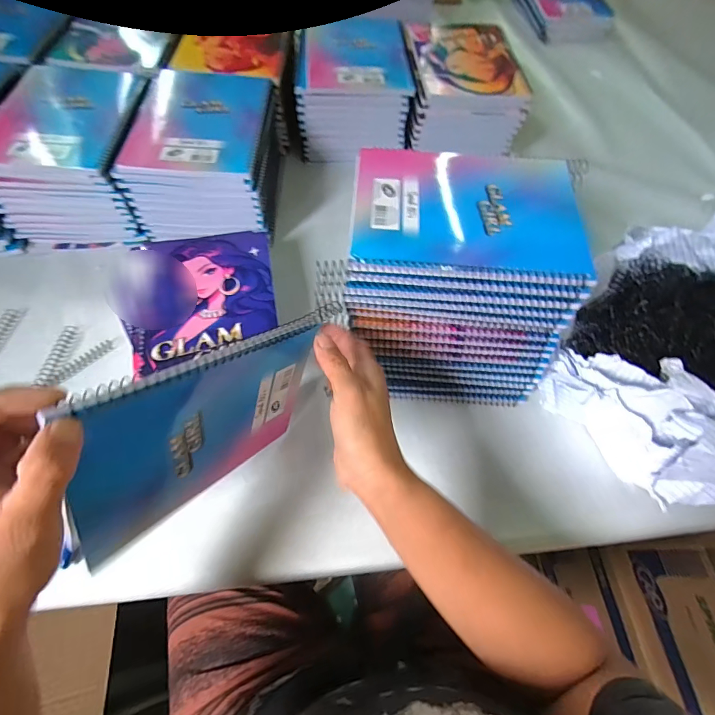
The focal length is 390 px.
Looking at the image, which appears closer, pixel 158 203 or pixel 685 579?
pixel 158 203

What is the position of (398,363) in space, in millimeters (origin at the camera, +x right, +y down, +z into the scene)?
(42, 6, 404)

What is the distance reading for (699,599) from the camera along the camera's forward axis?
53.3 centimetres

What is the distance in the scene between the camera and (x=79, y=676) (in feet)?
1.615

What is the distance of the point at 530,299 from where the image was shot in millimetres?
329

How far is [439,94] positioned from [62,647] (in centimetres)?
86.9

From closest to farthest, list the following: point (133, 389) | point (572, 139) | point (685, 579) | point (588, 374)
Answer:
point (133, 389) < point (588, 374) < point (685, 579) < point (572, 139)

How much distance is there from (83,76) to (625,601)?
3.707 ft

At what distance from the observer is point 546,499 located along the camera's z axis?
401mm

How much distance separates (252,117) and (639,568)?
886 millimetres

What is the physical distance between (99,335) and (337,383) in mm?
349

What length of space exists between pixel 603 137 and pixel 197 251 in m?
0.737

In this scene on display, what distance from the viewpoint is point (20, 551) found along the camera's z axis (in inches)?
6.88

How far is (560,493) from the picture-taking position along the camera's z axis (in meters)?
0.404

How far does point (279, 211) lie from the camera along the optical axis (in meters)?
0.573

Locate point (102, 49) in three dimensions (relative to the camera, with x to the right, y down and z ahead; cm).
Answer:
(-35.5, -42.9, 54.7)

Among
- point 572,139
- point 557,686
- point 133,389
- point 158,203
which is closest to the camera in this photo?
point 133,389

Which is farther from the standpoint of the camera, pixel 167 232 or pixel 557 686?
pixel 167 232

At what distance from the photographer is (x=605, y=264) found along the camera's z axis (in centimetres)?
45.3

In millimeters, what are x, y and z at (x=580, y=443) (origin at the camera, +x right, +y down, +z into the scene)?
(239, 93, 422)

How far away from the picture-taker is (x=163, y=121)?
19.14 inches

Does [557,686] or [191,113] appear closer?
[557,686]

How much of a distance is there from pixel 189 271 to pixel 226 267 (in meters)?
0.042
